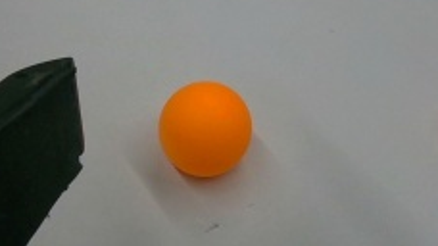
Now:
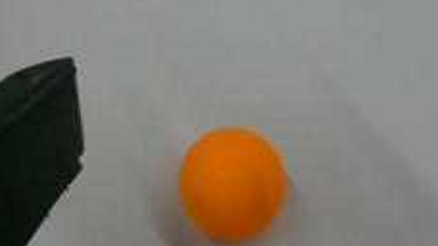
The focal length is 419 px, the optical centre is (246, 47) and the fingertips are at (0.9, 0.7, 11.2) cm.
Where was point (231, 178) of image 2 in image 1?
[206, 114]
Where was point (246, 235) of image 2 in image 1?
[217, 171]
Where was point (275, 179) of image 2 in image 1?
[245, 126]
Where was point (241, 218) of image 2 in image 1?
[212, 154]
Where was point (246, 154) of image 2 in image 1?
[219, 98]
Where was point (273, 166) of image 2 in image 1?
[244, 115]
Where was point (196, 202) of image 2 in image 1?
[175, 138]
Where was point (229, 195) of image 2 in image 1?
[203, 128]
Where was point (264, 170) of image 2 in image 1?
[236, 116]
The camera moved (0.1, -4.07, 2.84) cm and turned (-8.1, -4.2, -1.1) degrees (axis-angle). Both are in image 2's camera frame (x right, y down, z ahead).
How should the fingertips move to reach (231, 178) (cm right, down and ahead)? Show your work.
In image 1: (206, 114)
Lens distortion: small
With the camera's turn undone = (206, 114) rotated by (8.1, 4.2, 1.1) degrees = (236, 54)
Parallax in y = 54 - 178 = -124 px
Pixels from centre = 54 - 47 = 7 px
Depth = (focal length · move down - pixels from centre · move ahead) / parallax = (419 · (-4.07) - 7 · 2.84) / (-124) = (-1705.33 - 19.88) / (-124) = -1725.21 / (-124) = 13.9 cm
Right of the camera = (x - centre x) · depth / focal length = (231 - 246) · 13.9 / 419 = -0.5 cm
Down from the camera = (y - centre y) · depth / focal length = (178 - 47) · 13.9 / 419 = 4.3 cm
From the fingertips = (right, down, depth) - fingertips = (-0.5, 4.3, 13.9) - (0.9, 0.7, 11.2) = (-1.4, 3.6, 2.7) cm
Is that point where the fingertips would close? no
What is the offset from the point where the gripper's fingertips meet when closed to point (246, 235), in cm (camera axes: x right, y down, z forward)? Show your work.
In image 1: (217, 171)
Lens distortion: small
With the camera's turn undone = (217, 171) rotated by (8.1, 4.2, 1.1) degrees = (246, 108)
Parallax in y = 108 - 235 = -127 px
Pixels from centre = 108 - 47 = 61 px
Depth = (focal length · move down - pixels from centre · move ahead) / parallax = (419 · (-4.07) - 61 · 2.84) / (-127) = (-1705.33 - 173.24) / (-127) = -1878.57 / (-127) = 14.8 cm
Right of the camera = (x - centre x) · depth / focal length = (246 - 246) · 14.8 / 419 = 0.0 cm
Down from the camera = (y - centre y) · depth / focal length = (235 - 47) · 14.8 / 419 = 6.6 cm
From the fingertips = (right, down, depth) - fingertips = (0.0, 6.6, 14.8) - (0.9, 0.7, 11.2) = (-0.9, 5.9, 3.6) cm
Is that point where the fingertips would close? no
